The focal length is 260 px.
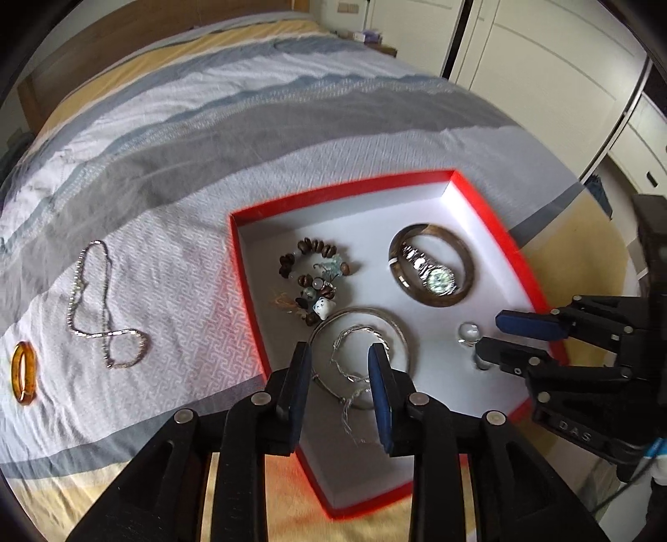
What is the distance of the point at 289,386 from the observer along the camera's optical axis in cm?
8.7

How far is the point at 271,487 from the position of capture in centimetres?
11.5

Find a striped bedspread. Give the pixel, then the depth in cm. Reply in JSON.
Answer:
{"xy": [292, 125], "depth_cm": 27.6}

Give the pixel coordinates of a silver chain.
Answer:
(100, 309)

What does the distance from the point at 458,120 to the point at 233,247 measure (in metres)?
0.427

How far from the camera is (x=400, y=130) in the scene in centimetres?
29.1

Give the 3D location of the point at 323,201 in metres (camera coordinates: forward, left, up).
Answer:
(0.191, 0.012, 0.063)

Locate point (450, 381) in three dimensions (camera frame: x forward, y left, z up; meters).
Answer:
(0.163, -0.079, -0.070)

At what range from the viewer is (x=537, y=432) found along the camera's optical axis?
0.445 ft

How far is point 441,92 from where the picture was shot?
422mm

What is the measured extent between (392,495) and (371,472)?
1.20 inches

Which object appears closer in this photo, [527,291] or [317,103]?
[527,291]

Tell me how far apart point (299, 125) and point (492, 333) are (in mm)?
311

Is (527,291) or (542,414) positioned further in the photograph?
(527,291)

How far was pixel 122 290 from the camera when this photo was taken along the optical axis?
0.159m

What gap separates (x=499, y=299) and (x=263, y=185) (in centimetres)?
23.8

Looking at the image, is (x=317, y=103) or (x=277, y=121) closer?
(x=277, y=121)

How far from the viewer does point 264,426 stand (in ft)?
0.223

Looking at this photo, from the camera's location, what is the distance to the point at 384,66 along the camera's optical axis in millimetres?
500
